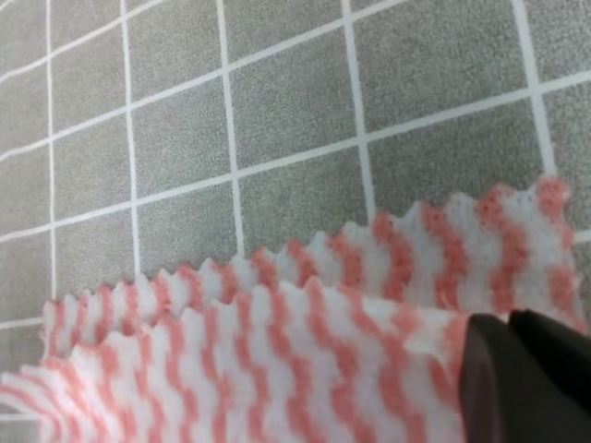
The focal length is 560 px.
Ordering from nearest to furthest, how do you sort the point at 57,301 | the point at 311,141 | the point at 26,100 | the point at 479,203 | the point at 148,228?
the point at 479,203, the point at 311,141, the point at 148,228, the point at 57,301, the point at 26,100

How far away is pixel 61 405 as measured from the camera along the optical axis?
0.709 feet

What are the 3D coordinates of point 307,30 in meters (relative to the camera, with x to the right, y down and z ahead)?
(0.007, -0.067, 0.183)

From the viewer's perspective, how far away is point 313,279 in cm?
17.0

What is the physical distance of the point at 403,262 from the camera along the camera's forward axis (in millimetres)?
157

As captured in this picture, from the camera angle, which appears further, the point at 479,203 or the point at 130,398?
the point at 130,398

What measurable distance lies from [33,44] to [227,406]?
19.5 cm

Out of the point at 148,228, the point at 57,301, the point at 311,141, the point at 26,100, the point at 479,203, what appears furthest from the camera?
the point at 26,100

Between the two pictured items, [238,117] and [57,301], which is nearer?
[238,117]

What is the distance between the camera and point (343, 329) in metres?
0.155

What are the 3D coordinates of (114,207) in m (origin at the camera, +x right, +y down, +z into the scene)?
(-0.067, -0.012, 0.223)

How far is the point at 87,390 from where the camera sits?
0.209m

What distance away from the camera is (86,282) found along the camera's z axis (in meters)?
0.227

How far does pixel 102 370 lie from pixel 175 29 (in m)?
0.130

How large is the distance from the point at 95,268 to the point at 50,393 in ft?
0.165

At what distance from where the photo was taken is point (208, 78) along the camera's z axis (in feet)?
0.668

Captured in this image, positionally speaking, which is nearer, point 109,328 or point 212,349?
point 212,349

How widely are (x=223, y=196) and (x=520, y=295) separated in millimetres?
100

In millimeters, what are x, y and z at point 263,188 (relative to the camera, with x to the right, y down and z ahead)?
(-7, -16, 186)

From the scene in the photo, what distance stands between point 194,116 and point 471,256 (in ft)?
0.366

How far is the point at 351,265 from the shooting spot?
0.541 feet

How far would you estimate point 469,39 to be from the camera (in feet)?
0.508

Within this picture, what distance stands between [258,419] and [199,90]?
11.6cm
